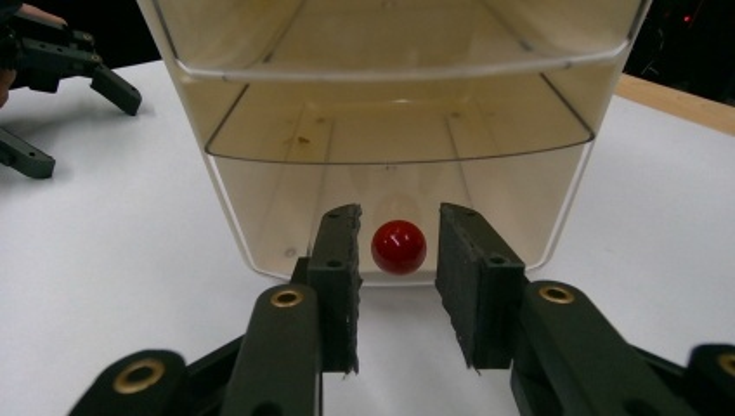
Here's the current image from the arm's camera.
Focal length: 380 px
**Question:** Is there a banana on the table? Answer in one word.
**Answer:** No

**Question:** Is the surface at (35,44) at a shallower depth than the red knob at (399,245)? (Y/N)
**Answer:** N

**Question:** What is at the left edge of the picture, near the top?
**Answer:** It is part of another black gripper, with some fingers of a hand next to it.

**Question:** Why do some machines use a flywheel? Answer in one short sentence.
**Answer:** A flywheel stores rotational energy and helps keep the machine's speed steady.

**Question:** So how far away from us is the surface at (474,221) in this picture in inches?
**Answer:** Approximately 3.5 inches

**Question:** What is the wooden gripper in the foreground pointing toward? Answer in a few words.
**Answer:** The gripper is black, not wooden.

